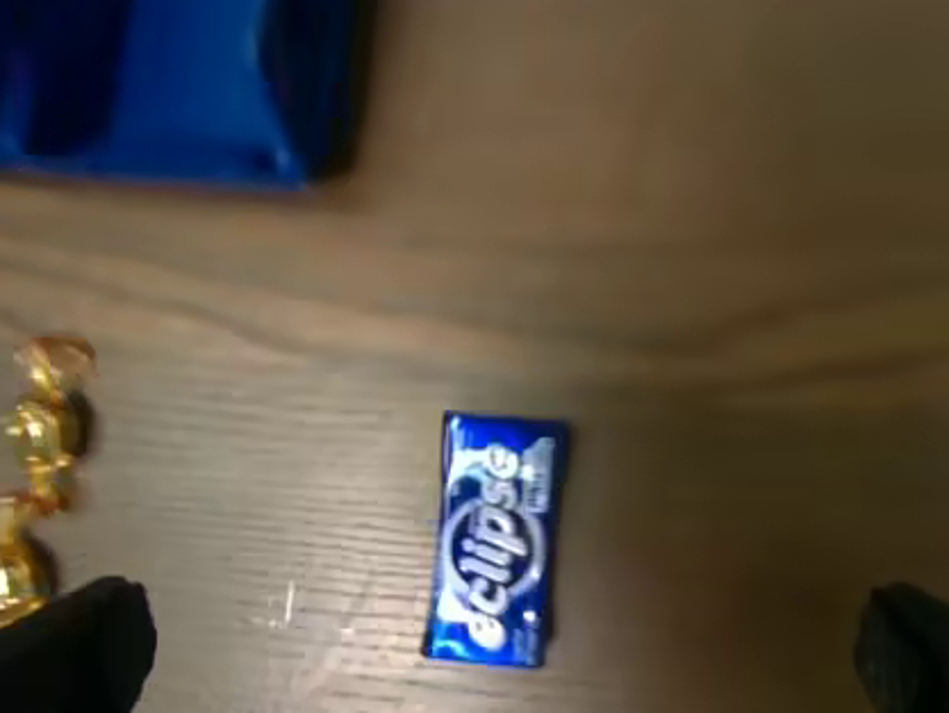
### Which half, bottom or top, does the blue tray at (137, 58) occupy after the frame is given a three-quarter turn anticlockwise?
Top.

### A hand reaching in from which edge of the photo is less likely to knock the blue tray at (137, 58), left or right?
Right.

